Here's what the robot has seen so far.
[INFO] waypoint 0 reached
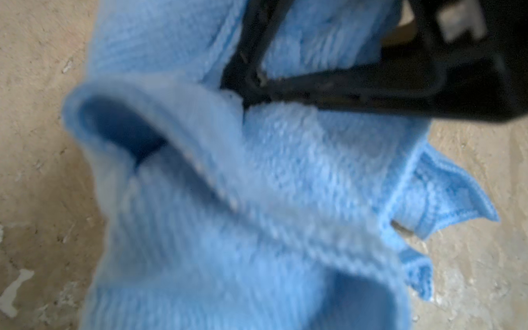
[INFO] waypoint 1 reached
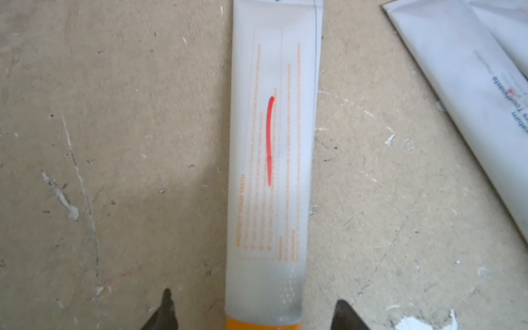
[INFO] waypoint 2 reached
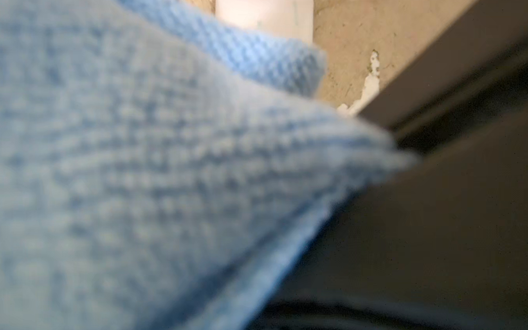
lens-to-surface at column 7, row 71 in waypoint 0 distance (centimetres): 12.1
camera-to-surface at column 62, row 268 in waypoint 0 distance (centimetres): 10.1
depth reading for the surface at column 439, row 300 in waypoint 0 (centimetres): 11.4
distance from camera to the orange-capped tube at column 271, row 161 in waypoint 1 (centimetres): 10.6
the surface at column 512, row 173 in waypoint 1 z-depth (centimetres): 12.4
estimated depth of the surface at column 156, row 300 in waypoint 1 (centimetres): 11.1
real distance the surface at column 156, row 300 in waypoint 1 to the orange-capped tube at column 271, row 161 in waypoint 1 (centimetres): 7.5
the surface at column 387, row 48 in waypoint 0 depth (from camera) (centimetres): 7.2
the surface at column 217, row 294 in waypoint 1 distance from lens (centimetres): 11.5
